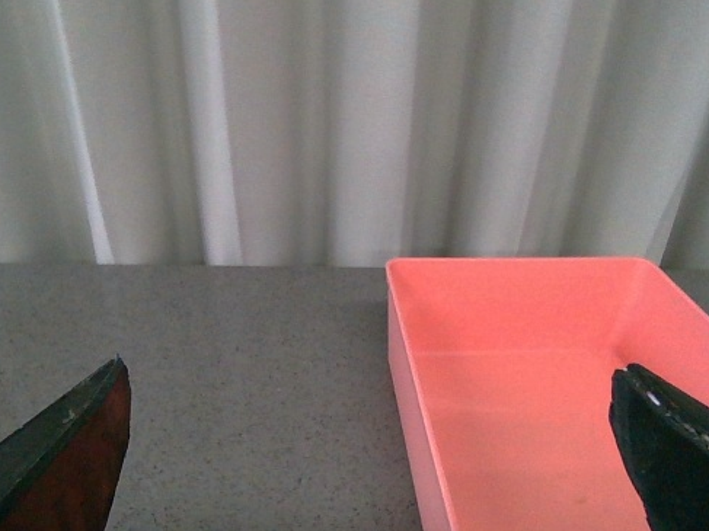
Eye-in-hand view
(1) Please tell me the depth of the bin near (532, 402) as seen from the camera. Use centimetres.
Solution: 52.4 centimetres or so.
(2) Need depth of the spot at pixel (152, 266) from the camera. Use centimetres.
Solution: It's about 70.2 centimetres away.
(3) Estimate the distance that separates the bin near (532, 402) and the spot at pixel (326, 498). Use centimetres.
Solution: Somewhere around 20.6 centimetres.
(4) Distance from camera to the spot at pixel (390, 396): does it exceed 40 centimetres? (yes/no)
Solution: Yes.
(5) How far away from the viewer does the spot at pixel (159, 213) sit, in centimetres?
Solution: 70.1 centimetres or so.
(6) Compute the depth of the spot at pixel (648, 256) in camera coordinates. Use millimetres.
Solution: About 716 millimetres.
